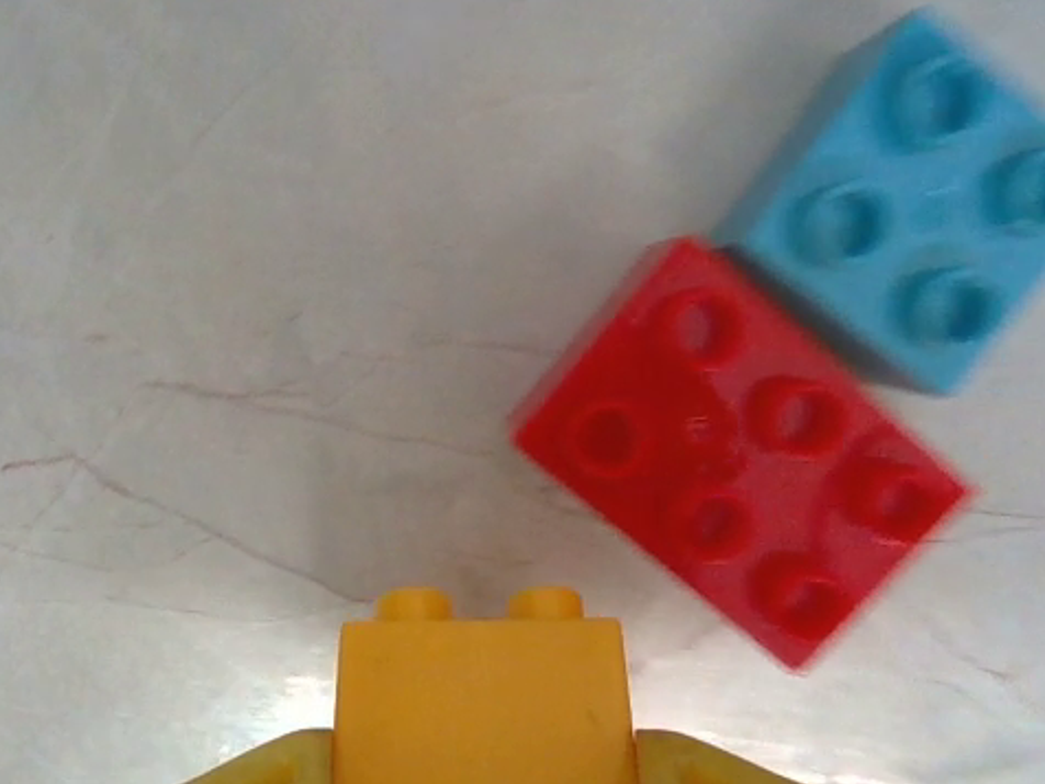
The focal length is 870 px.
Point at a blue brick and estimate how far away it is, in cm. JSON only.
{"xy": [914, 211], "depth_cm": 9.7}
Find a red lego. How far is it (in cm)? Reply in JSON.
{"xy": [694, 416], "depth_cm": 10.1}
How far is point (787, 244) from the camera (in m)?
0.098
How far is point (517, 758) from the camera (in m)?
0.086
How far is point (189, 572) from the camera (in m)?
0.125
